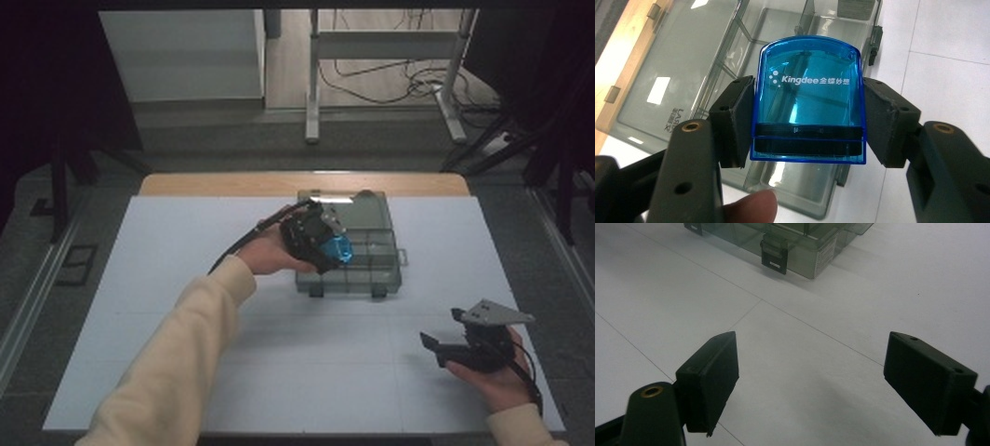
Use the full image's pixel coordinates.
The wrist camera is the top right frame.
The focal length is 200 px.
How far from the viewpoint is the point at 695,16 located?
260 millimetres

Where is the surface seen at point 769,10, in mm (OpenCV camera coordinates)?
(-28, -123, 244)

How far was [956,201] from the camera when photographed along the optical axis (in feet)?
0.16

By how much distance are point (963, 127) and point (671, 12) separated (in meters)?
0.36

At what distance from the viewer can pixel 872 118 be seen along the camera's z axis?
93 mm

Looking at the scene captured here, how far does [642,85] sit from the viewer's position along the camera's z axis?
24.6 centimetres

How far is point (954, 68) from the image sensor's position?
19.3 centimetres

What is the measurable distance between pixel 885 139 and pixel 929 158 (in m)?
0.02

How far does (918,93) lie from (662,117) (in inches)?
10.64

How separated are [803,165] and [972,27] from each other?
0.710ft

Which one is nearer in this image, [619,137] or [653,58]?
[619,137]

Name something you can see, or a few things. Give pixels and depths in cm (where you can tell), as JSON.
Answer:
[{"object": "blue box", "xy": [809, 99], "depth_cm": 9.4}, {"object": "clear organizer case", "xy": [730, 51]}]

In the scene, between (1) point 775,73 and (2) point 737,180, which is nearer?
(1) point 775,73

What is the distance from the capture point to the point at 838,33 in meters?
0.22

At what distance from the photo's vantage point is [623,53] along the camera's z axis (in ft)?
0.93

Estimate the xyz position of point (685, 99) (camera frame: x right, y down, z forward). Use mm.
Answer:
(-121, -13, 228)

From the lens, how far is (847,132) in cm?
9.0

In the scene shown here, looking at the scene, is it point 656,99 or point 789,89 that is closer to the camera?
point 789,89
